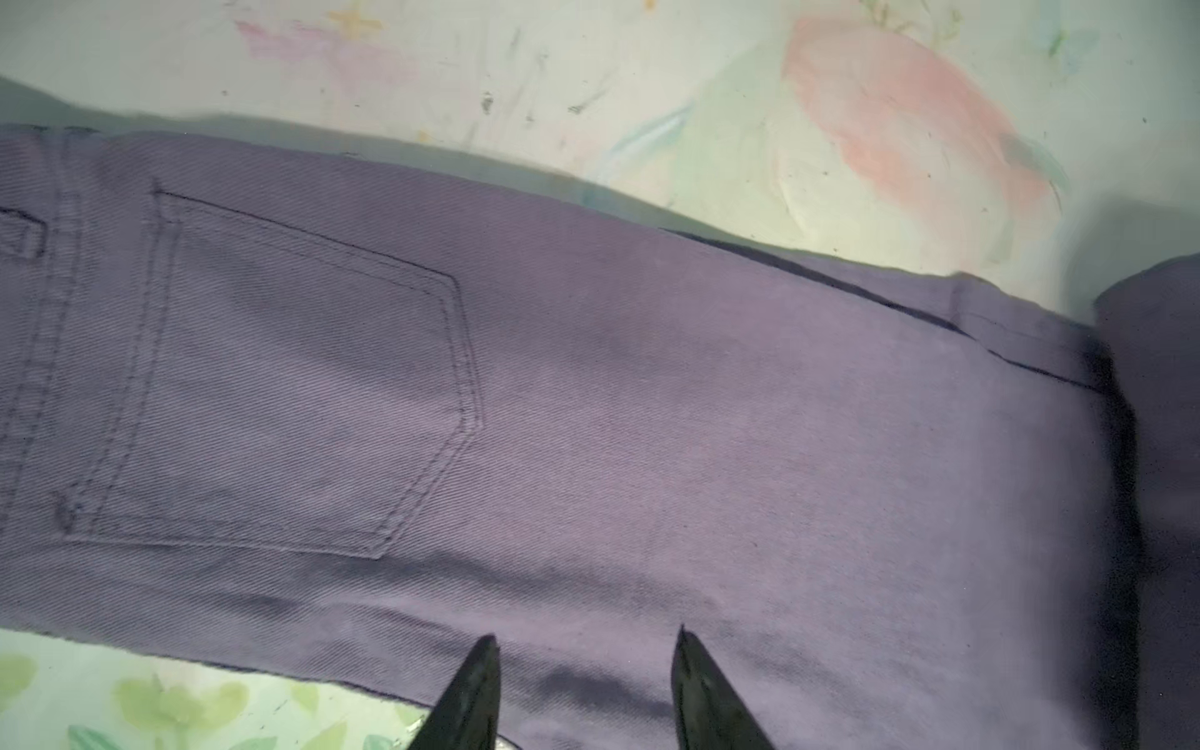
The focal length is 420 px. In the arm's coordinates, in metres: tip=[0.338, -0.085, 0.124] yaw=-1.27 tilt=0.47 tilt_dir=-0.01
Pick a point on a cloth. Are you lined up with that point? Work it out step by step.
Cloth: at (394, 412)
Where the gripper would land: (555, 501)
Error right in the picture ≈ -0.072 m
Error up in the picture ≈ 0.040 m
Picture right, in the arm's axes = (cos(yaw), sin(yaw)) = (cos(-1.27), sin(-1.27)) = (0.296, -0.955)
Picture up, in the arm's axes = (-sin(yaw), cos(yaw)) = (0.955, 0.296)
Move = error right × picture right + error up × picture up = -0.072 × (0.296, -0.955) + 0.040 × (0.955, 0.296) = (0.017, 0.081) m
Goal = tip + move = (0.338, -0.085) + (0.017, 0.081) = (0.355, -0.004) m
Length of the move = √(0.017² + 0.081²) = 0.083 m
Lined up (within 0.02 m)? 0.083 ≥ 0.02, so no
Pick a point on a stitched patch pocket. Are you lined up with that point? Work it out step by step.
Stitched patch pocket: at (297, 415)
Where the gripper would land: (555, 501)
Error right in the picture ≈ -0.111 m
Error up in the picture ≈ 0.040 m
Picture right, in the arm's axes = (cos(yaw), sin(yaw)) = (cos(-1.27), sin(-1.27)) = (0.296, -0.955)
Picture up, in the arm's axes = (-sin(yaw), cos(yaw)) = (0.955, 0.296)
Move = error right × picture right + error up × picture up = -0.111 × (0.296, -0.955) + 0.040 × (0.955, 0.296) = (0.005, 0.118) m
Goal = tip + move = (0.338, -0.085) + (0.005, 0.118) = (0.343, 0.033) m
Length of the move = √(0.005² + 0.118²) = 0.118 m
Lined up (within 0.02 m)? 0.118 ≥ 0.02, so no
